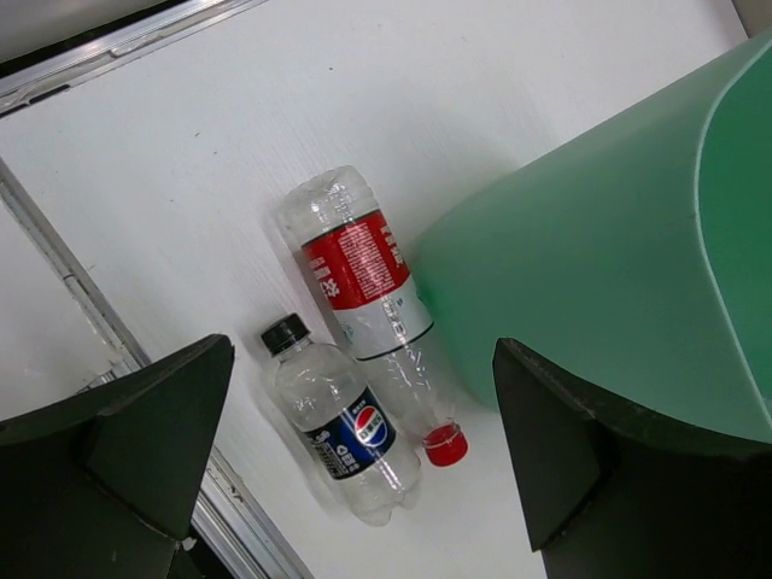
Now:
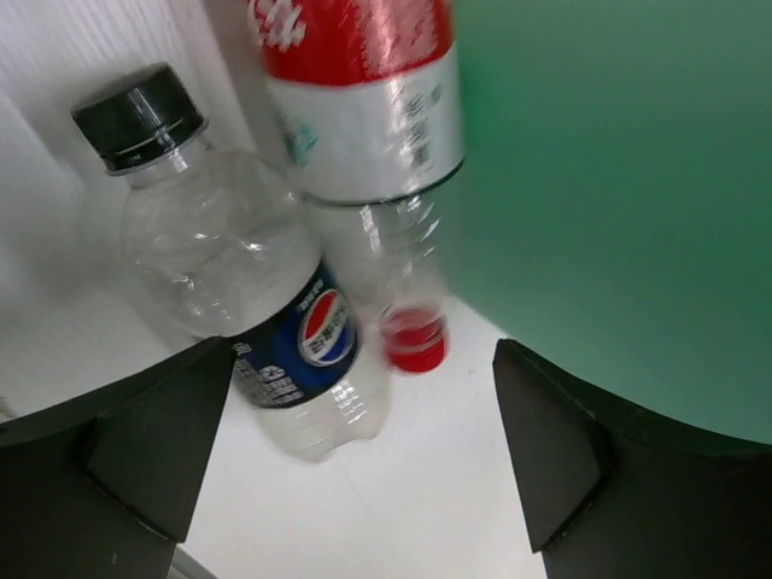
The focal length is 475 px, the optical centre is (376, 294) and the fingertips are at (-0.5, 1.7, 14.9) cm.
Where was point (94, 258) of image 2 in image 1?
[266, 403]
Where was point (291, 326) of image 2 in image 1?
[349, 421]
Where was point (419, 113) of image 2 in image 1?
[395, 309]
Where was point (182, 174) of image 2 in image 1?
[299, 353]
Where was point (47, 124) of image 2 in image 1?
[249, 345]
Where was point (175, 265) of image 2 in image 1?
[297, 393]
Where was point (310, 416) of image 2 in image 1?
[368, 483]
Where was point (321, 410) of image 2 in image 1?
[374, 478]
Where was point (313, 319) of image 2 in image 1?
[360, 418]
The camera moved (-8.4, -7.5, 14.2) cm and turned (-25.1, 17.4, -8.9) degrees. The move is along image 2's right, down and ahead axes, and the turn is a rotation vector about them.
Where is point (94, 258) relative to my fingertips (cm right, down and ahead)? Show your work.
In image 1: (266, 403)
Lens distortion: small
Corrected for the turn = (266, 403) rotated by (25.1, -17.4, 8.9) degrees = (93, 157)
Parallax in y = 157 − 258 = -101 px
Pixels from centre = 157 − 294 = -137 px
Depth = (focal length × move down − pixels from centre × move ahead) ÷ parallax = (475 × (-7.5) − (-137) × 14.2) ÷ (-101) = (-3562.5 − (-1945.4)) ÷ (-101) = -1617.1 ÷ (-101) = 16.0 cm
Right of the camera ≈ -9.7 cm
Down from the camera ≈ -1.2 cm
From the fingertips = (right, down, depth) − fingertips = (-9.7, -1.2, 16.0) − (-0.5, 1.7, 14.9) = (-9.2, -2.9, 1.1) cm
Between the fingers? no
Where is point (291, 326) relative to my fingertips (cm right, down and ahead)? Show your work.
In image 1: (349, 421)
Lens distortion: small
Corrected for the turn = (349, 421) rotated by (25.1, -17.4, 8.9) degrees = (193, 192)
Parallax in y = 192 − 326 = -134 px
Pixels from centre = 192 − 294 = -102 px
Depth = (focal length × move down − pixels from centre × move ahead) ÷ parallax = (475 × (-7.5) − (-102) × 14.2) ÷ (-134) = (-3562.5 − (-1448.4)) ÷ (-134) = -2114.1 ÷ (-134) = 15.8 cm
Right of the camera = (x − centre x) × depth ÷ focal length = (291 − 376) × 15.8 ÷ 475 = -2.8 cm
Down from the camera = (y − centre y) × depth ÷ focal length = (326 − 294) × 15.8 ÷ 475 = 1.1 cm
From the fingertips = (right, down, depth) − fingertips = (-2.8, 1.1, 15.8) − (-0.5, 1.7, 14.9) = (-2.3, -0.6, 0.9) cm
Between the fingers? maybe
